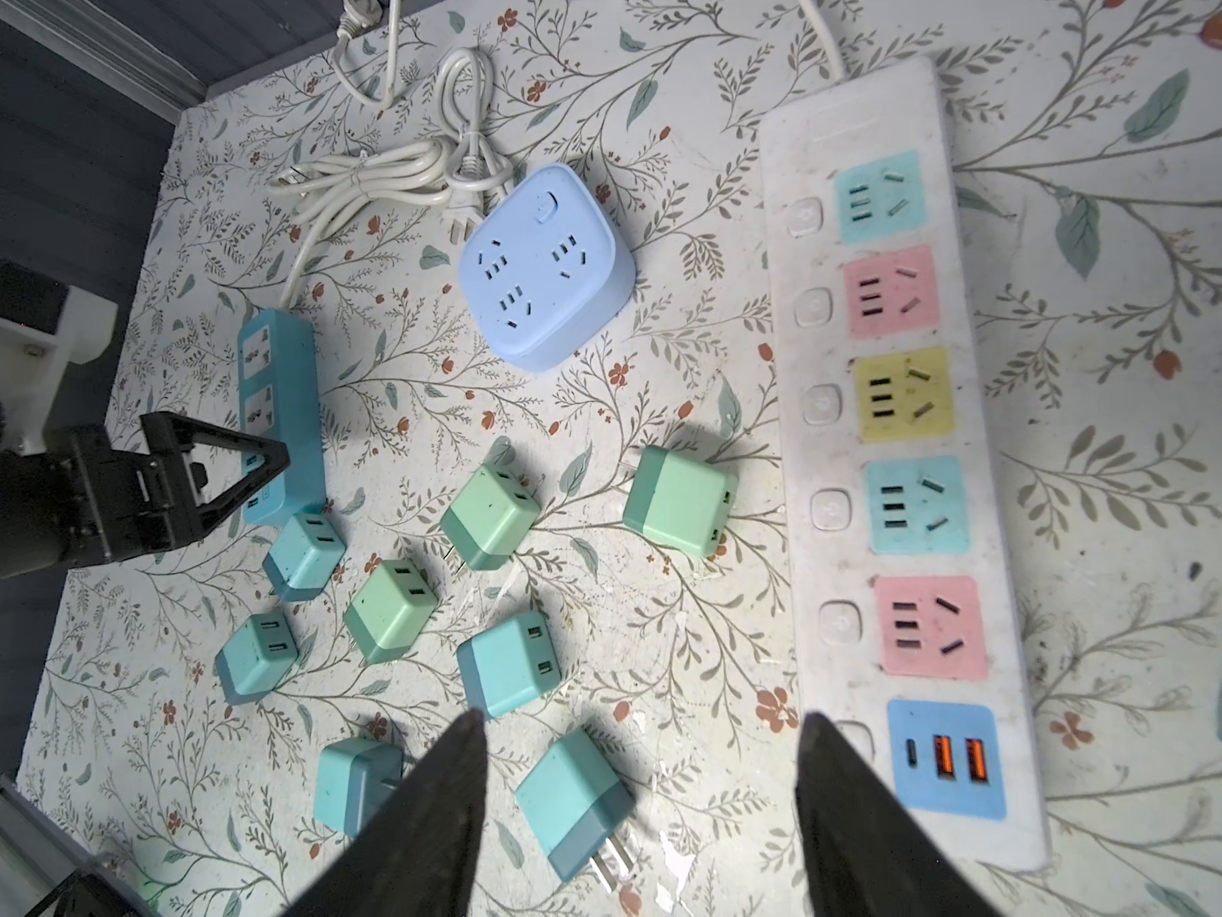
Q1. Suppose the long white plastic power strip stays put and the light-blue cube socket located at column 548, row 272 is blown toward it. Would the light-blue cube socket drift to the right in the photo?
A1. yes

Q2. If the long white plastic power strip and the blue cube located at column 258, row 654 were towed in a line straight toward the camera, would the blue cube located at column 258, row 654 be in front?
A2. no

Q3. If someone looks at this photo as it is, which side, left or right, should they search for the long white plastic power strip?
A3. right

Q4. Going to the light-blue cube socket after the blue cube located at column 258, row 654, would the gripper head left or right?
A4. right

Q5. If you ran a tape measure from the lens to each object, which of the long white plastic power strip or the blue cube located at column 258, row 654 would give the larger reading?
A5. the blue cube

